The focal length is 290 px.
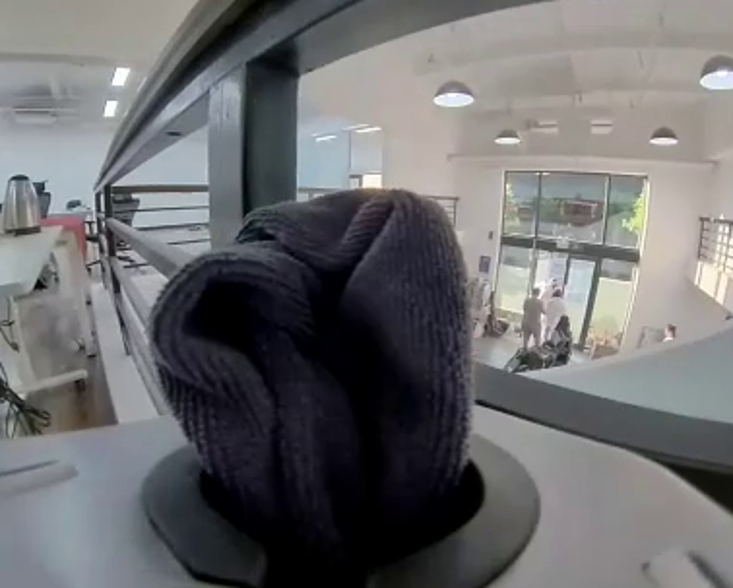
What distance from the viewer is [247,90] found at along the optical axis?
0.389ft

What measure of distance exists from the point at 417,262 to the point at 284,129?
10.5 cm

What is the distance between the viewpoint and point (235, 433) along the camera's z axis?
95mm

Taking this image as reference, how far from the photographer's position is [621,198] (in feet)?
12.688

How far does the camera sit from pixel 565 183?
14.369 ft

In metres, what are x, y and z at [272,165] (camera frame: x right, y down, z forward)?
(-0.049, -0.065, 0.136)

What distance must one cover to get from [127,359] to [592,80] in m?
5.496

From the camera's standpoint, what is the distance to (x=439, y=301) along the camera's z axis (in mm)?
93

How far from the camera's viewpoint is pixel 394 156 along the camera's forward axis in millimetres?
4095

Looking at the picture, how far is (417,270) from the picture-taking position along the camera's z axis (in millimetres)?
91

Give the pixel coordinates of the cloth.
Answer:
[315,348]

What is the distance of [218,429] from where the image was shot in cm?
9.4

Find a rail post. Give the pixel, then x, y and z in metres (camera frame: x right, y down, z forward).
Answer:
(245, 130), at (-0.061, -0.081, 0.125)

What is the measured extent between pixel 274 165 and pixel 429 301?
0.347ft

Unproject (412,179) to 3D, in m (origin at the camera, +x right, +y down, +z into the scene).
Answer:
(0.772, -1.883, 4.558)

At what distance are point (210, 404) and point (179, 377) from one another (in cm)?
1.4
